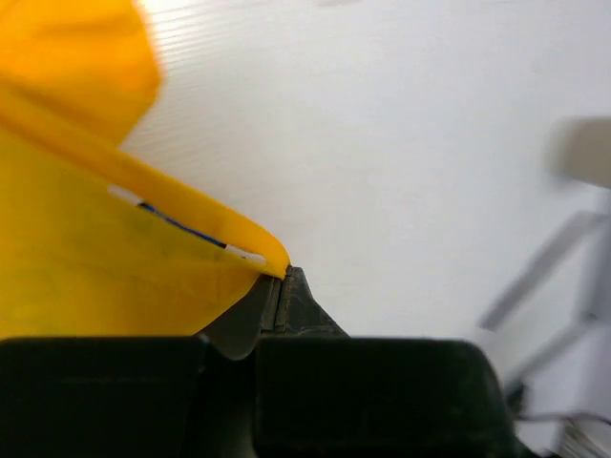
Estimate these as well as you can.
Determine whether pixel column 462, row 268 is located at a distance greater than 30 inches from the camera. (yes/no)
No.
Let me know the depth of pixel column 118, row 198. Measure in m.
It's 0.17 metres away.
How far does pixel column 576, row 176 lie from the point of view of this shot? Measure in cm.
About 40 centimetres.
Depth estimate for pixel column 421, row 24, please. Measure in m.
Somewhere near 0.25 metres.
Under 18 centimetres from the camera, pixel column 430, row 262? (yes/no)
No.
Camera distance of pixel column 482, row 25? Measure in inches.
The depth is 11 inches.
